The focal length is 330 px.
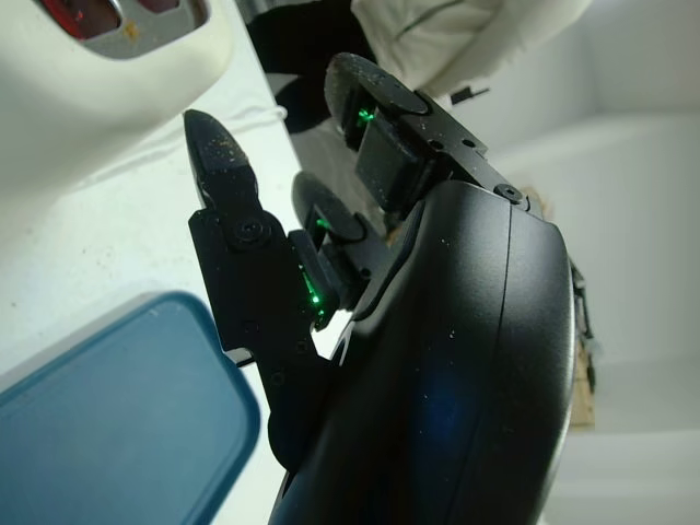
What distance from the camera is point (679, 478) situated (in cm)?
217.1

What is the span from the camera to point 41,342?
7.41 inches

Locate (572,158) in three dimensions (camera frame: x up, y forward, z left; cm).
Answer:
(88.0, 290.8, -208.7)

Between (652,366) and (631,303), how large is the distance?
598 millimetres

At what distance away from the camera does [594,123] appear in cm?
290.2

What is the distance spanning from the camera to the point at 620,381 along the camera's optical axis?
284.7cm

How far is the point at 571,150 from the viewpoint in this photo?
9.511ft

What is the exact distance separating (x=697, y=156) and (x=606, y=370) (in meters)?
1.966

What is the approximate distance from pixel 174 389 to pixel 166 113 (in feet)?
0.711

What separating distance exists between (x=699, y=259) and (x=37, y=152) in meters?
3.987

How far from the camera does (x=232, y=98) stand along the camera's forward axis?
0.406 m

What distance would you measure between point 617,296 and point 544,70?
2186 millimetres

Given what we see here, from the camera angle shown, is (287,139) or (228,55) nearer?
(228,55)

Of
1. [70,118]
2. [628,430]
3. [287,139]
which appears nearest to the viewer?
[70,118]

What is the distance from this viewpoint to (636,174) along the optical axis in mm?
2722

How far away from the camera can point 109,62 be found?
3.44 inches

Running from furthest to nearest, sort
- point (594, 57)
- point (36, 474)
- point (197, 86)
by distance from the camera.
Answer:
point (594, 57), point (36, 474), point (197, 86)

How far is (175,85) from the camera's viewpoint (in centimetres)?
11.0

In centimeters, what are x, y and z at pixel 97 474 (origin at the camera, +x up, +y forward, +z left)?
(-13.0, 19.2, 14.4)

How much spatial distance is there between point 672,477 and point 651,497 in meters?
0.217

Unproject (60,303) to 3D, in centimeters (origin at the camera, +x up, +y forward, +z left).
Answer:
(-2.9, 20.2, 17.2)

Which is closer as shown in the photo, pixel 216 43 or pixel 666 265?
pixel 216 43

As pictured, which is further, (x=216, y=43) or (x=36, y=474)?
(x=36, y=474)
